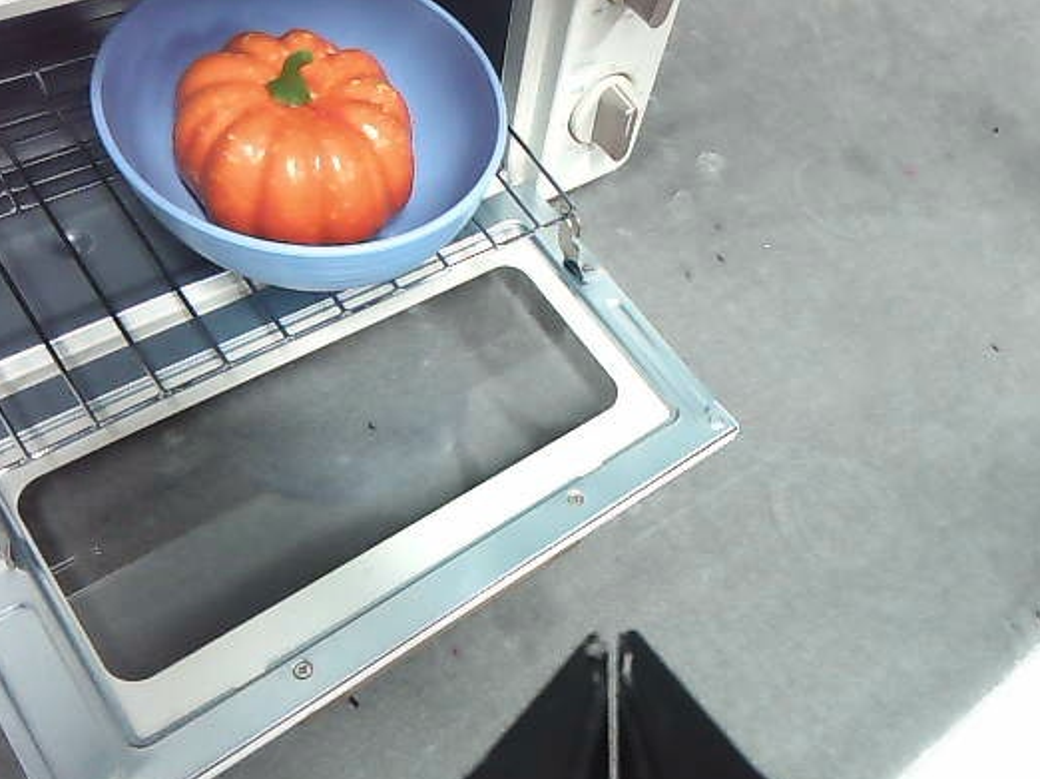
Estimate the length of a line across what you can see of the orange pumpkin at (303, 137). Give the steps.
True span ≈ 7.8 cm
Edges: (174, 137), (411, 137)
Span in the image = 411 - 174 = 237 px
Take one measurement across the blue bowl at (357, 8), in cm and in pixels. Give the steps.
True span ≈ 13.3 cm
Edges: (98, 127), (505, 127)
Span in the image = 505 - 98 = 407 px
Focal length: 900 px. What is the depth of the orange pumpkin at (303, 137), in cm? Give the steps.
Distance = focal length · true span / span in the image = 900 · 7.8 / 237 = 29.6 cm
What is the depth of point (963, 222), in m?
0.566
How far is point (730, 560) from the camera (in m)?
0.421
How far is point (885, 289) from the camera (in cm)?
52.4
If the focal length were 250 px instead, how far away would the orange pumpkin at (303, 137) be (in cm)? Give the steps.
Distance = focal length · true span / span in the image = 250 · 7.8 / 237 = 8.2 cm
